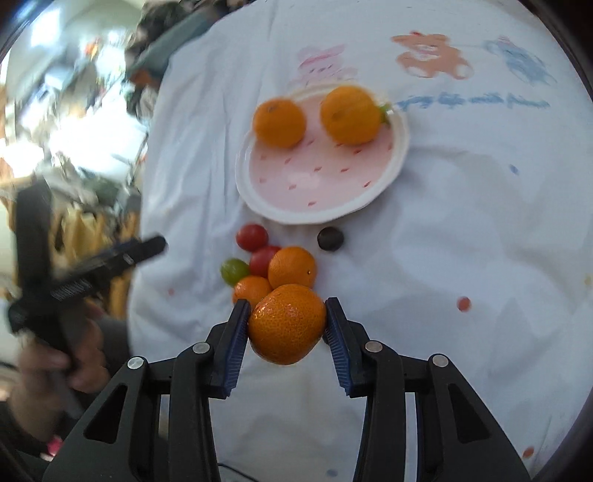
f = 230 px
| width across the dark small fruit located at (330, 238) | 24 mm. |
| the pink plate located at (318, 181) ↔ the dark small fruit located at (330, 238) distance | 72 mm. |
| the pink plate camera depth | 233 mm. |
